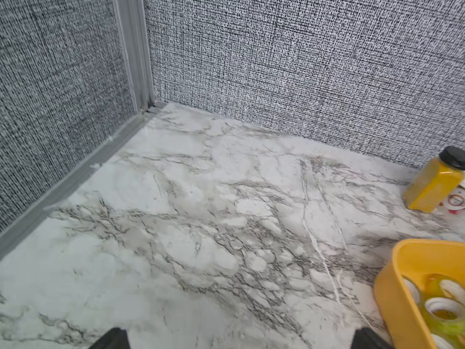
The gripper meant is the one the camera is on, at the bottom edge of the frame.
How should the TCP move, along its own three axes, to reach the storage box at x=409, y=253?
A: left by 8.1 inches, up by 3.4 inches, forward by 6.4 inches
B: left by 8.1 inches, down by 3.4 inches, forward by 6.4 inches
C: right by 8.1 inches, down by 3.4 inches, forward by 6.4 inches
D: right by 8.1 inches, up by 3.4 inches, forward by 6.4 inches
C
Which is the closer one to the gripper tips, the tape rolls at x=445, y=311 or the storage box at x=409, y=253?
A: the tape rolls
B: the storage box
B
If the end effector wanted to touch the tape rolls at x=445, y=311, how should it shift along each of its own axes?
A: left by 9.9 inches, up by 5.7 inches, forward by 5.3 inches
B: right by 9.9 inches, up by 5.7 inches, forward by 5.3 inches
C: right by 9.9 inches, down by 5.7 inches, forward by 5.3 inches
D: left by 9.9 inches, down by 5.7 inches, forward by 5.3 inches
C
